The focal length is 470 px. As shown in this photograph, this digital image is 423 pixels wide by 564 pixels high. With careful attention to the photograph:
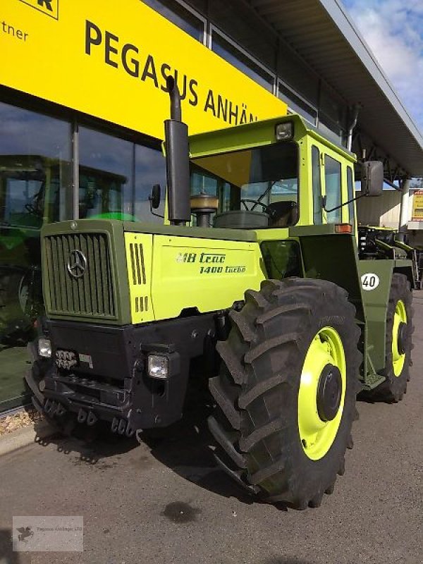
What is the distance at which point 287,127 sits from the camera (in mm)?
3443

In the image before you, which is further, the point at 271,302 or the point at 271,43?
the point at 271,43

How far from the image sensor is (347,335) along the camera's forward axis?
10.3ft

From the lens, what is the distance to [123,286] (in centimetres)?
264

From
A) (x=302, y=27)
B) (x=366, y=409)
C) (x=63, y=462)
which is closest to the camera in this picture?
(x=63, y=462)

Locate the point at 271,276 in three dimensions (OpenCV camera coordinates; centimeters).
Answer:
(49, -5, 376)

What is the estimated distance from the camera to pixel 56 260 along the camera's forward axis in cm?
295

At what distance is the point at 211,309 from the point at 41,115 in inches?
113

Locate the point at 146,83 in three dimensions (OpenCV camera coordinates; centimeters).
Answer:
(-74, -229, 536)

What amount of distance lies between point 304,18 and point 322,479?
7542 millimetres

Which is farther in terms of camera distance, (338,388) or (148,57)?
(148,57)

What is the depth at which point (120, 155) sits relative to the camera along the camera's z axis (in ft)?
18.8

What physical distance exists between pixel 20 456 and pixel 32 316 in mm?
1945

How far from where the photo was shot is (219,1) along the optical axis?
685cm

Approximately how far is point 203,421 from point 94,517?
4.84 ft

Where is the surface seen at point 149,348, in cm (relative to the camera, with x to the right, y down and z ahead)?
(-36, 39, 270)

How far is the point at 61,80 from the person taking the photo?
14.1ft

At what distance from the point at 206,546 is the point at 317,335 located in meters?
1.35

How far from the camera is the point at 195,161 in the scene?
13.3 ft

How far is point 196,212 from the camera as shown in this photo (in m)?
3.68

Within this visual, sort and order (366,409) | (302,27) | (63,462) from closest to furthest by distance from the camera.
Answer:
(63,462) < (366,409) < (302,27)

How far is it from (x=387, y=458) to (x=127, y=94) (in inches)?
172
